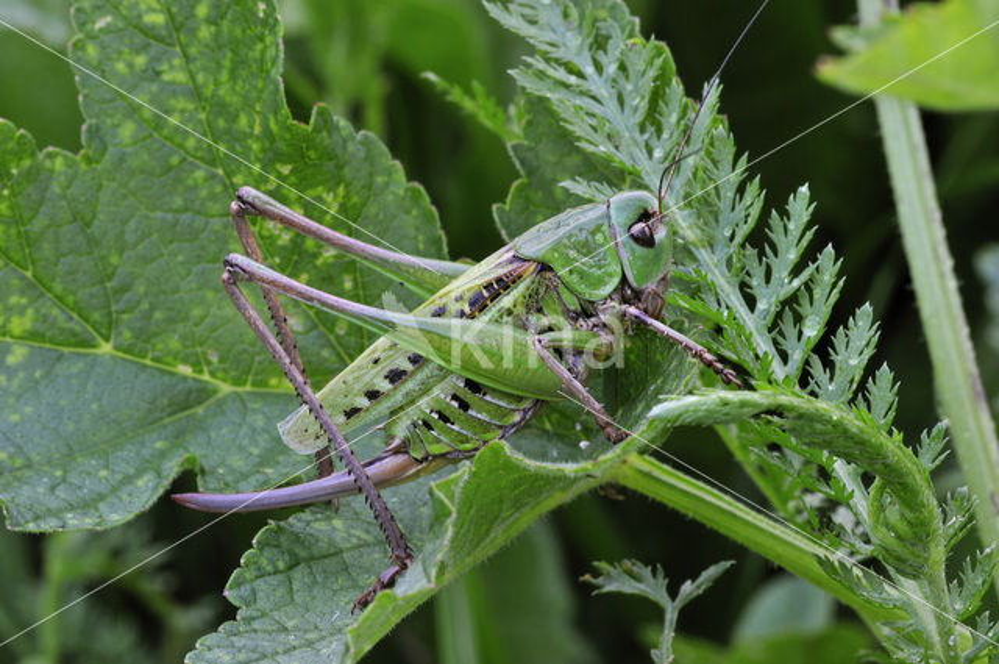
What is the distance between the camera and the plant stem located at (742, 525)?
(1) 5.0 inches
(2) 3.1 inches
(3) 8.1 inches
(1) 5.0 inches

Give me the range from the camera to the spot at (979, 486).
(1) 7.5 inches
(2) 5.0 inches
(2) 5.0 inches

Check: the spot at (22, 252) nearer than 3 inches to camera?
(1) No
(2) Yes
(1) No

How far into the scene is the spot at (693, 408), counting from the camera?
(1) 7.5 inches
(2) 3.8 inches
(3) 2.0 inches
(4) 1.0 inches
(2) 3.8 inches

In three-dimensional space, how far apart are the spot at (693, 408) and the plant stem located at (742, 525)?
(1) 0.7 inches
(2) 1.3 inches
(2) 1.3 inches

